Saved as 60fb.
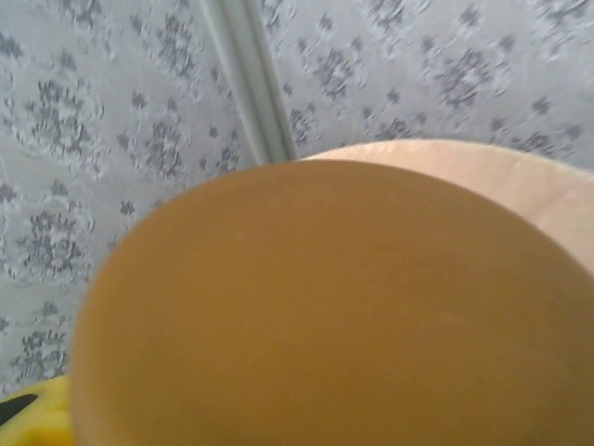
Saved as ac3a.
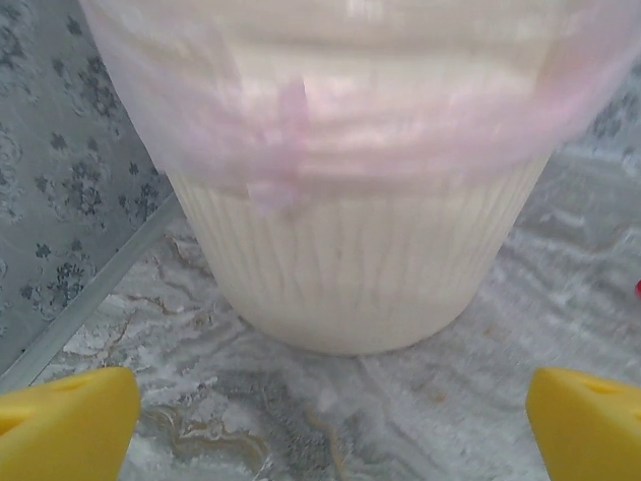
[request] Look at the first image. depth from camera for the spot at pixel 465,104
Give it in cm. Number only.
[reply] 30.2
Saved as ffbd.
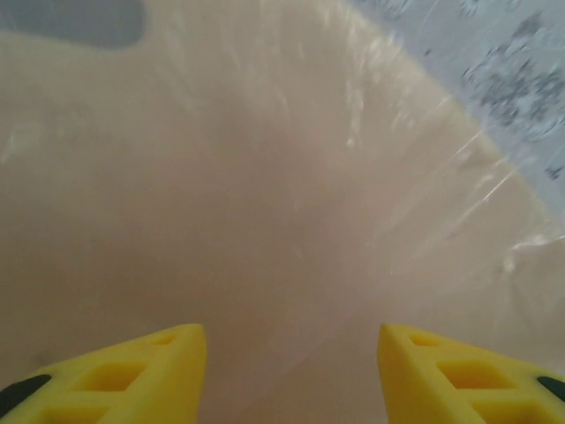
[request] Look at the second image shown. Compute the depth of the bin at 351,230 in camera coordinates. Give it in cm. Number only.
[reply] 15.6
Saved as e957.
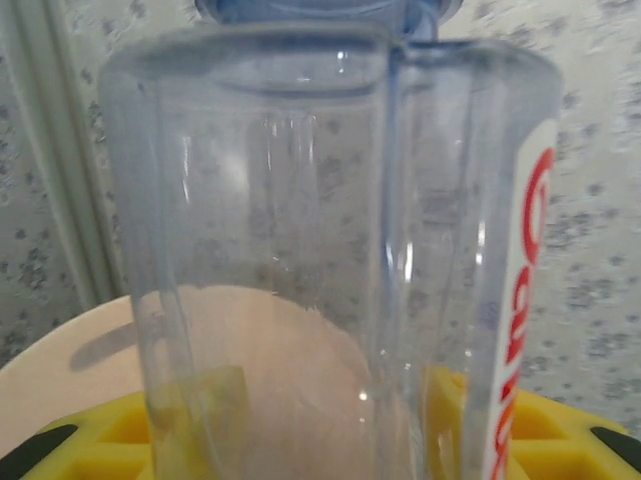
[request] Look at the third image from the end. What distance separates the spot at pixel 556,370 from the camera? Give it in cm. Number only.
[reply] 8.4
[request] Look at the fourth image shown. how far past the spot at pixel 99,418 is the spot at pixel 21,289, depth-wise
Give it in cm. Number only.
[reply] 32.4
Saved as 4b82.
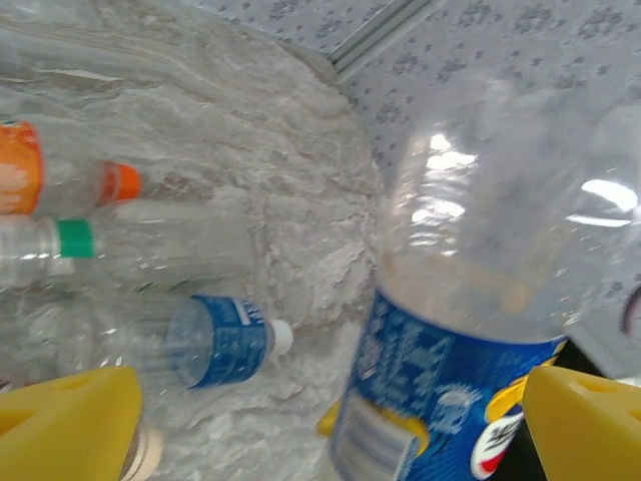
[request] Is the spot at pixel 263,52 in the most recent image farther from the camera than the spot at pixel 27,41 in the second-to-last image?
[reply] Yes.
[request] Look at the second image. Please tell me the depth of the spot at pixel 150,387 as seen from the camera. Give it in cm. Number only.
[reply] 24.8
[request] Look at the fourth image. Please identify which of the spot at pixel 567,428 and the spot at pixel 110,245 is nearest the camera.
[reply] spot at pixel 567,428
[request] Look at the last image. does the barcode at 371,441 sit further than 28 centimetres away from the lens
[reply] No.
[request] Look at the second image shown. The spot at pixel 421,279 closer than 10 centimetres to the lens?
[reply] No.
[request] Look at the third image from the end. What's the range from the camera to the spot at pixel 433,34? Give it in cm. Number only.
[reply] 19.5
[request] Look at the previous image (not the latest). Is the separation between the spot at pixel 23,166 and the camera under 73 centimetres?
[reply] Yes.
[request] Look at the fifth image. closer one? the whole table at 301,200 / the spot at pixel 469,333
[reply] spot at pixel 469,333
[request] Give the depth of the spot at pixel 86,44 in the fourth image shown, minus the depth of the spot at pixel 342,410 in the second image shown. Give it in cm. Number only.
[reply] 10.2
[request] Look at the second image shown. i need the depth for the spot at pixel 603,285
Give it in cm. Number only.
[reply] 29.2
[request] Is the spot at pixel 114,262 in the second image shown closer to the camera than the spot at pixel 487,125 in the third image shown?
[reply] No.
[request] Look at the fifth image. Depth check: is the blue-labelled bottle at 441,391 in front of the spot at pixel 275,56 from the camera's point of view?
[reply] Yes.
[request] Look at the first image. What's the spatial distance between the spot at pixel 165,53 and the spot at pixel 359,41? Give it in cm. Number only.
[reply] 16.2
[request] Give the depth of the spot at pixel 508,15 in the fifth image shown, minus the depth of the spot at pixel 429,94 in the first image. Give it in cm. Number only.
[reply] 27.4
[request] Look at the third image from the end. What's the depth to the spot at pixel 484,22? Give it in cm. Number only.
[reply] 18.4
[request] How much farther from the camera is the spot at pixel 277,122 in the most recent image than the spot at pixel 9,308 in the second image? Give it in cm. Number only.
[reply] 20.6
